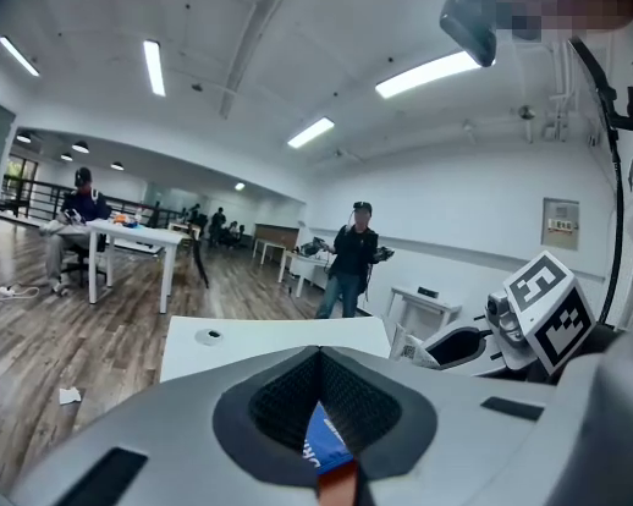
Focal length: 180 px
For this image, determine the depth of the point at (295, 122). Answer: 327.3 cm
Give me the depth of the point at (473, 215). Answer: 194.4 cm
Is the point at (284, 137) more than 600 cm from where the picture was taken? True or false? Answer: false
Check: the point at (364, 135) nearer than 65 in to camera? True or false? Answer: false
